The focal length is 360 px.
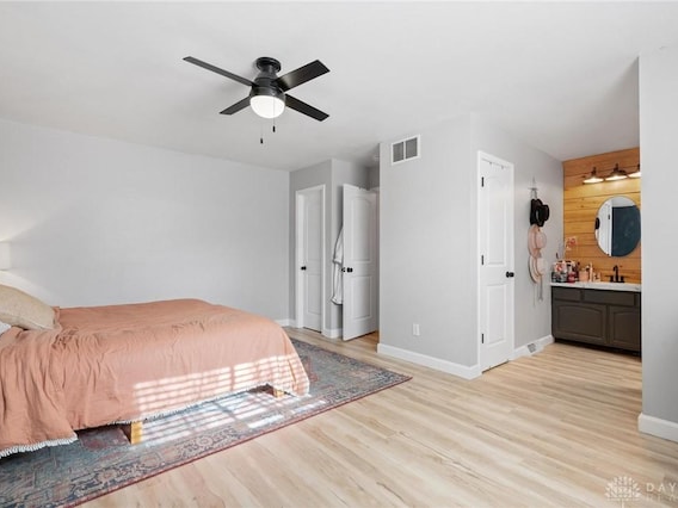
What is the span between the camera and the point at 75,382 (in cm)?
206

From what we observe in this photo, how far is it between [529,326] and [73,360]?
14.0ft

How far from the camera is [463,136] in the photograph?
3.33 meters

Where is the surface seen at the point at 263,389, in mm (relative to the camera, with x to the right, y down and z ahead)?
(-636, 1147, 3069)

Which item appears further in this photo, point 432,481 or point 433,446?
point 433,446

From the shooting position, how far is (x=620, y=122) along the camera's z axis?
3.37 metres

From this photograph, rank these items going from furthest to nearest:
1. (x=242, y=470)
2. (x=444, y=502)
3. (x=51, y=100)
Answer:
(x=51, y=100) > (x=242, y=470) > (x=444, y=502)

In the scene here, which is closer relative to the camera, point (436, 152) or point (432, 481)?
point (432, 481)

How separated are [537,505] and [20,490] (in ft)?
8.10

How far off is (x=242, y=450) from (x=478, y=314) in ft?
7.44

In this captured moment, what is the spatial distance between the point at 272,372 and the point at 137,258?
2650 mm

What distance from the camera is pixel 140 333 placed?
2411 mm

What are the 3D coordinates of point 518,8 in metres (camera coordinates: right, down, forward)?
(0.96, -1.31, 1.87)

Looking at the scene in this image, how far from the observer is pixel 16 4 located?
198 centimetres

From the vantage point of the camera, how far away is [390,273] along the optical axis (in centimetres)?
405

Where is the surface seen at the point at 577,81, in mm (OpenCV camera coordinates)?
(1809, -1308, 2635)

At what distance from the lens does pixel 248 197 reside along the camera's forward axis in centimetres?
531

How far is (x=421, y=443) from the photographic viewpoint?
218 cm

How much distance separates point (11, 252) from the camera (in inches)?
145

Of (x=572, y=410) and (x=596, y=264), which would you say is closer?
(x=572, y=410)

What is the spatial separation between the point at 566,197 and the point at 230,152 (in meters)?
4.54

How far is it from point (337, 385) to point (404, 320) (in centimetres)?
115

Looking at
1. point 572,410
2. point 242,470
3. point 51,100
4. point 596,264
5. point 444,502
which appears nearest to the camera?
point 444,502
